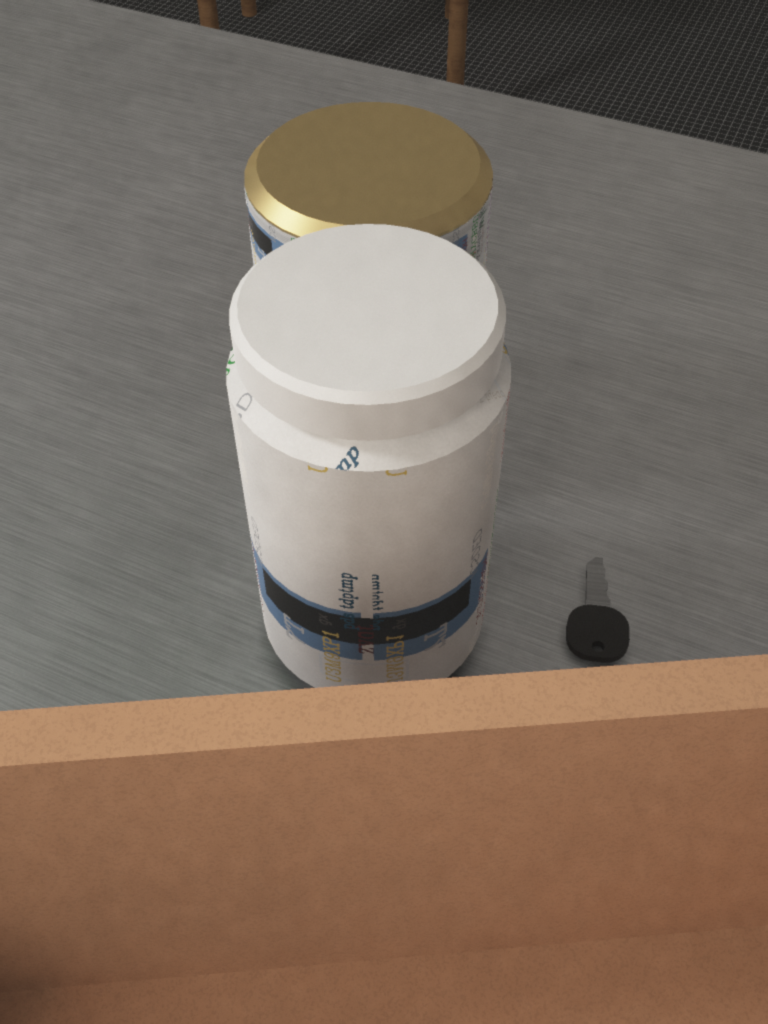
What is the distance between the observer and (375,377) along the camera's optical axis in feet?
0.756

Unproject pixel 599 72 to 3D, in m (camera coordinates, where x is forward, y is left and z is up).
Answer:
(1.863, -0.375, 0.764)

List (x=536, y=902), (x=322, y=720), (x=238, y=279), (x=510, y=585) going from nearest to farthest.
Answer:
(x=322, y=720) → (x=536, y=902) → (x=510, y=585) → (x=238, y=279)

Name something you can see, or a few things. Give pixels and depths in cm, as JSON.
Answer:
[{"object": "jar", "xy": [370, 448], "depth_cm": 23.9}]

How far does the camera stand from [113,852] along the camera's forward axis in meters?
0.210

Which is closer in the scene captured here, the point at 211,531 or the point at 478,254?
the point at 478,254

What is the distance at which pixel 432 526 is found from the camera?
0.261 metres

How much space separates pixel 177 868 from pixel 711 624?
0.639 feet

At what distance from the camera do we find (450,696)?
0.188 meters

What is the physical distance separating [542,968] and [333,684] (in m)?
0.095

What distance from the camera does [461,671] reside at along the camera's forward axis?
0.331 m

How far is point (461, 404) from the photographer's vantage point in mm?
239

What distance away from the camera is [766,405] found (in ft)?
1.330

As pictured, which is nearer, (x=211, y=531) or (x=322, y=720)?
(x=322, y=720)

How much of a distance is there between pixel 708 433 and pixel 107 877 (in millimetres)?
271

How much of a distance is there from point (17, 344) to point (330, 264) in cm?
22.0

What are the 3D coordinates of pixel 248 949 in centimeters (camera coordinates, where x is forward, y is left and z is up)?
(25.9, 3.3, -10.6)

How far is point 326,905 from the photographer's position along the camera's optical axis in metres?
0.241
